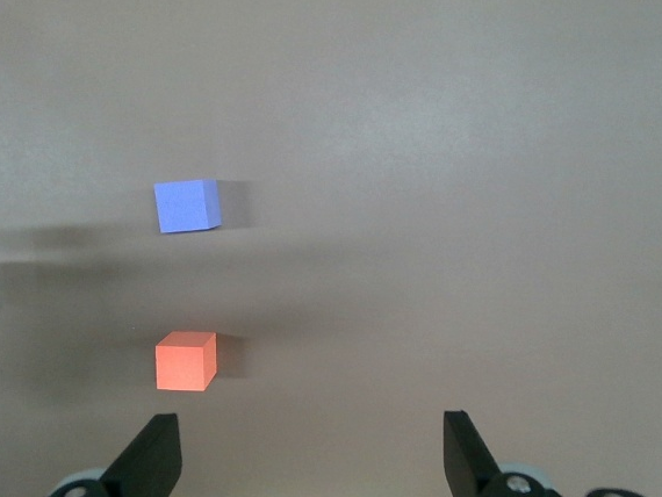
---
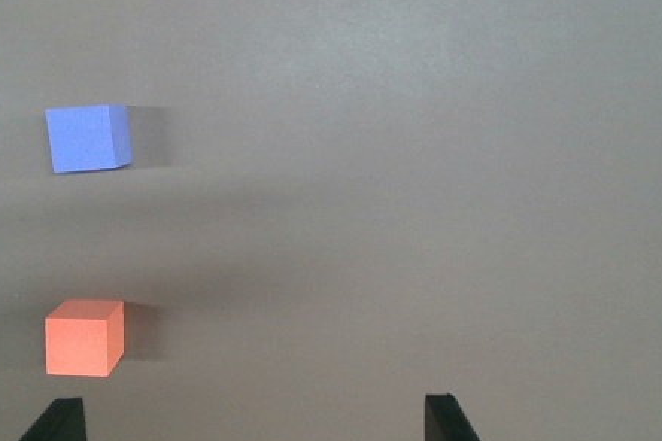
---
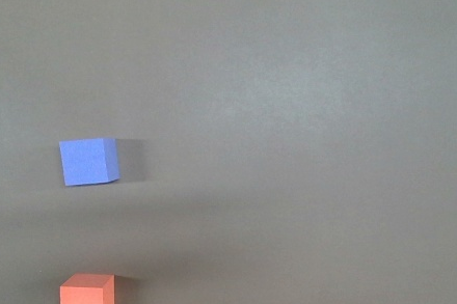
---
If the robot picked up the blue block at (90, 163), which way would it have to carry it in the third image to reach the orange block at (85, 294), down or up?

Down

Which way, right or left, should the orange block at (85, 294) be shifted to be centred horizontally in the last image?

Right

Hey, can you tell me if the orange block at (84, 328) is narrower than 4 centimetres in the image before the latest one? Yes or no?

No

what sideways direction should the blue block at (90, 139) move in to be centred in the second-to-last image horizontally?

Right

